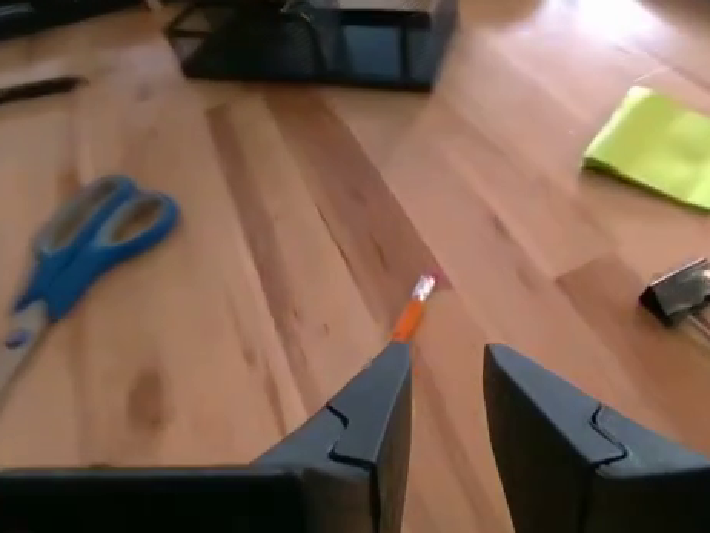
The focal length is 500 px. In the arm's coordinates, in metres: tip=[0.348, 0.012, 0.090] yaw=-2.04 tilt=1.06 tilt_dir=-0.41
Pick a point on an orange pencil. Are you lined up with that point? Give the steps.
Orange pencil: pixel (412, 312)
Where the gripper would land if lowered vertically: (464, 499)
Offset right in the picture ≈ -0.018 m
Offset up in the picture ≈ 0.085 m
Picture right, in the arm's axes = (cos(yaw), sin(yaw)) = (cos(-2.04), sin(-2.04)) = (-0.452, -0.892)
Picture up, in the arm's axes = (-sin(yaw), cos(yaw)) = (0.892, -0.452)
Move = offset right × picture right + offset up × picture up = -0.018 × (-0.452, -0.892) + 0.085 × (0.892, -0.452) = (0.084, -0.022) m
Goal = tip + move = (0.348, 0.012) + (0.084, -0.022) = (0.432, -0.010) m
Length of the move = √(0.084² + (-0.022)²) = 0.087 m
Lined up (within 0.02 m)? 0.087 ≥ 0.02, so no
